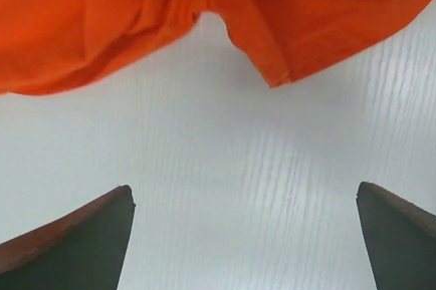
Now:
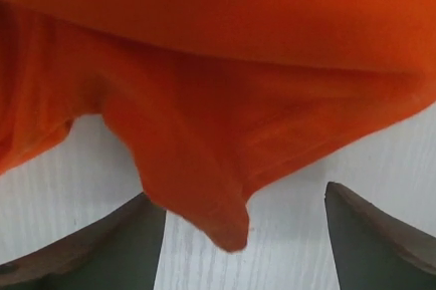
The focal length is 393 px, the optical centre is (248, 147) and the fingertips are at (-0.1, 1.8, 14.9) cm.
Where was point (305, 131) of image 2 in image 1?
[332, 37]
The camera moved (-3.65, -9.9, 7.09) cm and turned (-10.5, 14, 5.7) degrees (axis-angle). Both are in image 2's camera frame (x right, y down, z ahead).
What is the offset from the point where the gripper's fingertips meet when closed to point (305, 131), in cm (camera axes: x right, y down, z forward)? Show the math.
Same point in image 1: (332, 37)
Lens distortion: small
With the camera's turn undone = (332, 37) rotated by (10.5, -14, -5.7) degrees = (222, -47)
Shift in y = -47 - 131 = -178 px
Pixels from centre = -47 - 147 = -194 px
Depth = (focal length * move down - pixels from centre * move ahead) / shift = (393 * (-9.9) - (-194) * 7.09) / (-178) = (-3890.7 - (-1375.46)) / (-178) = -2515.24 / (-178) = 14.1 cm
Right of the camera = (x - centre x) * depth / focal length = (305 - 248) * 14.1 / 393 = 2.0 cm
Down from the camera = (y - centre y) * depth / focal length = (131 - 147) * 14.1 / 393 = -0.6 cm
Offset = (right, down, depth) - fingertips = (2.0, -0.6, 14.1) - (-0.1, 1.8, 14.9) = (2.1, -2.4, -0.8) cm
Between the fingers? no
